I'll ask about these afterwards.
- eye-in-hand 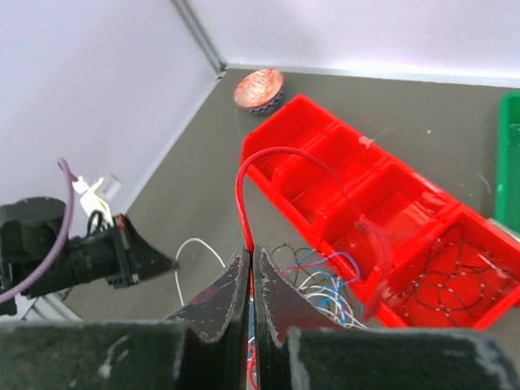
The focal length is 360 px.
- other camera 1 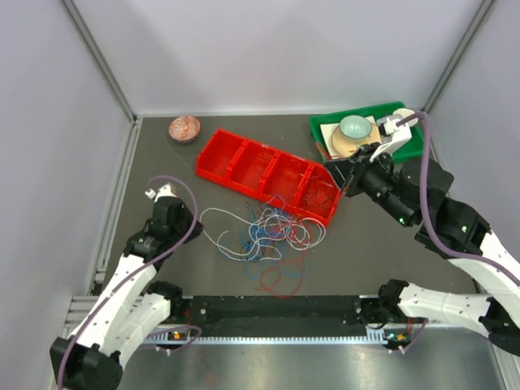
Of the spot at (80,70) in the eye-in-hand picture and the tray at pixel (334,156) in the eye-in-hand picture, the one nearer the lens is the tray at pixel (334,156) in the eye-in-hand picture.
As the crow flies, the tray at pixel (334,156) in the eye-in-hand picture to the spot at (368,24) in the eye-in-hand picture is 277 mm.
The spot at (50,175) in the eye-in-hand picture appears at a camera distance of 756 mm.
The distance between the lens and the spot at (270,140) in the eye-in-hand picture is 710 mm.
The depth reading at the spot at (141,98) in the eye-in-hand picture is 883 mm.
